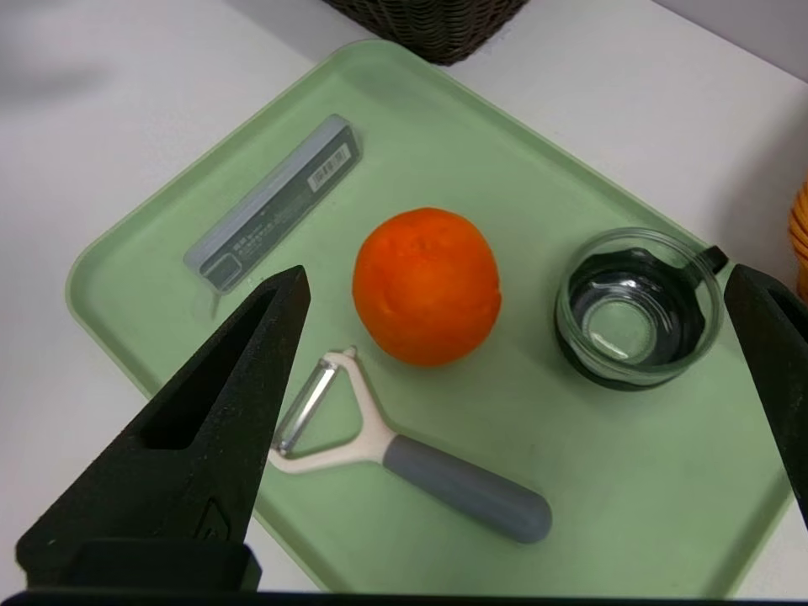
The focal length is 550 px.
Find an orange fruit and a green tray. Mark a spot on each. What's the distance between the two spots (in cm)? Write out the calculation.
Orange fruit: pixel (424, 280), depth ≈ 24.1 cm
Green tray: pixel (652, 465), depth ≈ 27.5 cm
Offset in the image plane ≈ 14.5 cm
Depth offset = 27.5 - 24.1 = 3.4 cm
Distance = sqrt(offset in the image plane^2 + depth offset^2) = sqrt(14.5^2 + 3.4^2) = 14.9 cm
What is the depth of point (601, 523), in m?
0.266
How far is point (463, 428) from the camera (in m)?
0.286
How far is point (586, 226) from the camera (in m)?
0.331
